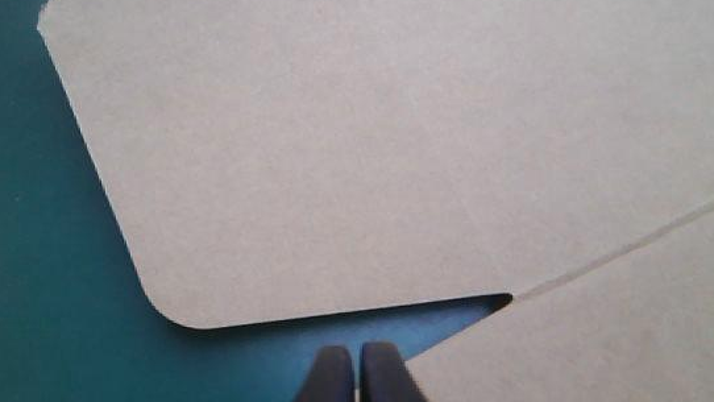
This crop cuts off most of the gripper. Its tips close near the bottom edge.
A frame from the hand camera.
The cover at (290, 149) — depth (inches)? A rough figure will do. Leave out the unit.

9

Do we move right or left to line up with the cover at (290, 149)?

left

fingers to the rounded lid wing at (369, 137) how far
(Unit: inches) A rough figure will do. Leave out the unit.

5

